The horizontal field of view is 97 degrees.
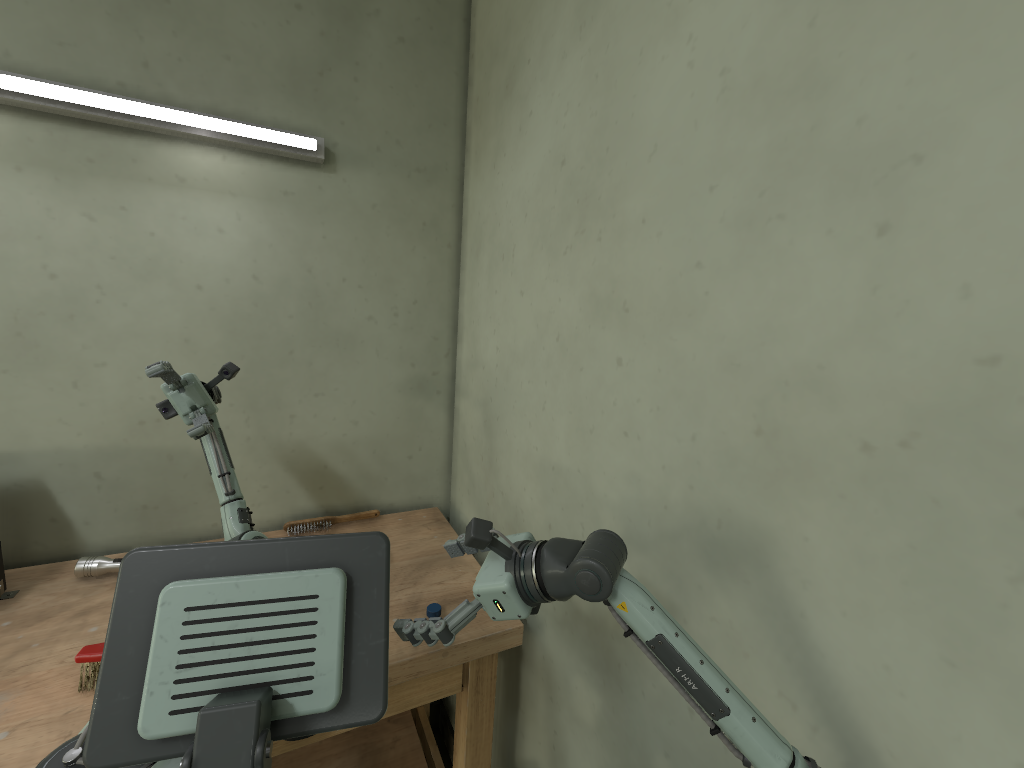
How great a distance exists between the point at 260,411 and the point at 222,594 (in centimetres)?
90.8

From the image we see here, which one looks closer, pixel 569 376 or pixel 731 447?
pixel 731 447

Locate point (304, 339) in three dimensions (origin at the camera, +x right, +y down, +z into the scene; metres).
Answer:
(-0.580, -0.124, 1.260)

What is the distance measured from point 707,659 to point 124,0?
5.270 feet

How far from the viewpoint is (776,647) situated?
1.717 feet

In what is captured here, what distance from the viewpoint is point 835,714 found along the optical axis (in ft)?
1.535

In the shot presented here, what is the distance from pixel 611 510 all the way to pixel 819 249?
499 millimetres

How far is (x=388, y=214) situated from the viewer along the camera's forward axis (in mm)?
1302

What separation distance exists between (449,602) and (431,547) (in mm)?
246

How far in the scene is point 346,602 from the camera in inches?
18.99

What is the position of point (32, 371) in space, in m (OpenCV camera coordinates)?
(-1.086, -0.028, 1.021)

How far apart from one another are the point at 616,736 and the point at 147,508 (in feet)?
4.004

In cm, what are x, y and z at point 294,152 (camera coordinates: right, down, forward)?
(-54.5, -58.0, 113.1)

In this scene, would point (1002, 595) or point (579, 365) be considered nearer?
point (1002, 595)

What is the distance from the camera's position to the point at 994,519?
1.182ft

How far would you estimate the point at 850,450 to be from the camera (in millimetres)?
451

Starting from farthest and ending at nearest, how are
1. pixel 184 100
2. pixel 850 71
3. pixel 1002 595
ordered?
pixel 184 100
pixel 850 71
pixel 1002 595

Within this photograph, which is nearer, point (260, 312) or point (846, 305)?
point (846, 305)

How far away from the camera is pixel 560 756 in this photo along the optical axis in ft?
3.109

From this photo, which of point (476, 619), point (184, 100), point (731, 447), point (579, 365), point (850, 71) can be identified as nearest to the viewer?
point (850, 71)

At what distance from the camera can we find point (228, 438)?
1.219m

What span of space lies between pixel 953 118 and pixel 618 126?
18.38 inches

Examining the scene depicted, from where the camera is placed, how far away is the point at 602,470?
0.805m
